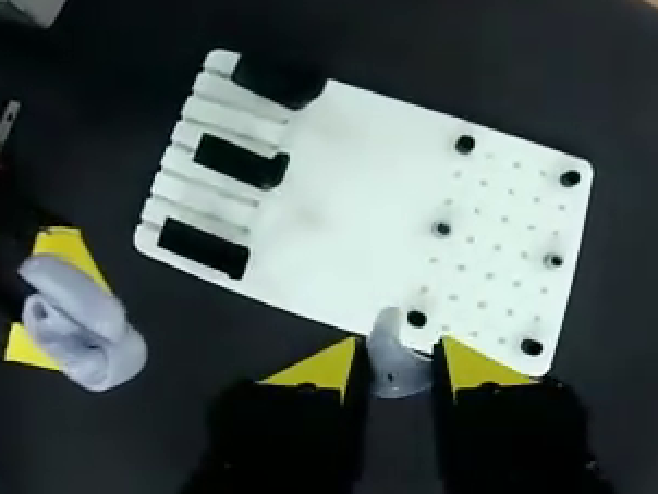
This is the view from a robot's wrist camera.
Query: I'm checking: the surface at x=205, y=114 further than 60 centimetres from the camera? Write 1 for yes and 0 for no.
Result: 0
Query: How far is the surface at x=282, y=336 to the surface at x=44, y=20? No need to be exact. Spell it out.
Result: Thirty-five centimetres.
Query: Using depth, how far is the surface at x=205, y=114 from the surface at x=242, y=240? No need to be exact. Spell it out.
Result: Nine centimetres.
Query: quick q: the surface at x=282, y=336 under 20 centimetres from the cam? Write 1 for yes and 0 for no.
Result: 0
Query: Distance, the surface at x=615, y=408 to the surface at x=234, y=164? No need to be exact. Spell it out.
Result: Thirty-two centimetres.
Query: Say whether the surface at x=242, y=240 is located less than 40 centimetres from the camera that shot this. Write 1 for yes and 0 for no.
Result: 1
